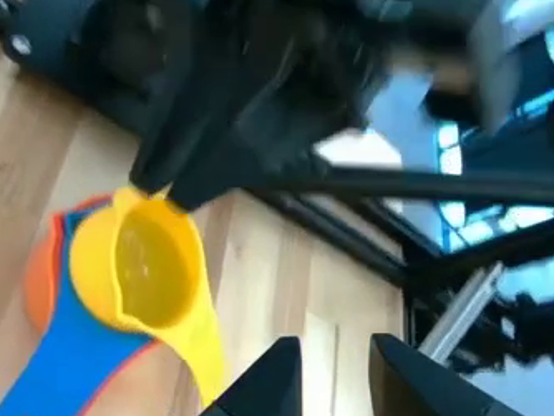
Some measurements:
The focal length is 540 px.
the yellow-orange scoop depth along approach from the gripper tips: 18.7 centimeters
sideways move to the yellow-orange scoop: Left by 9.3 centimeters
